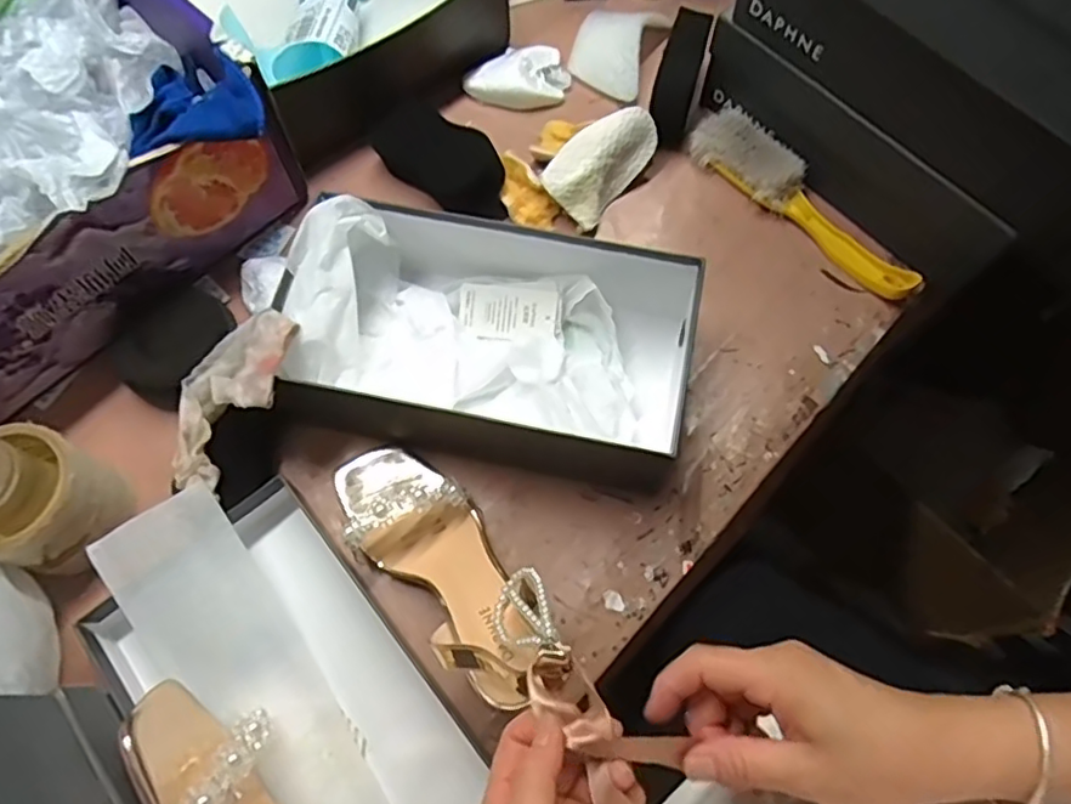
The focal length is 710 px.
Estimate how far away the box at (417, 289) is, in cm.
53.9
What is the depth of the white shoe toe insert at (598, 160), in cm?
62.1
